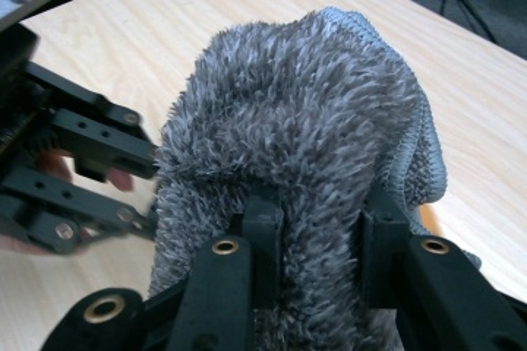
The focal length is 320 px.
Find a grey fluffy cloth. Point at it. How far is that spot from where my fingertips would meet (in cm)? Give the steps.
Where the fingertips would meet: pixel (309, 199), depth: about 11.2 cm
Grey fluffy cloth: pixel (305, 160), depth: about 7.8 cm
Ahead = object depth - fingertip depth = 7.8 - 11.2 = -3.4 cm
Right of the fingertips: about -0.4 cm
Down from the fingertips: about -1.2 cm
Total distance = sqrt(ahead^2 + right^2 + down^2) = sqrt((-3.4)^2 + (-0.4)^2 + (-1.2)^2) = 3.6 cm
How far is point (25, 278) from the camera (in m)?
0.235
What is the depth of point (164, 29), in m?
0.381
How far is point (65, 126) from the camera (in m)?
0.146
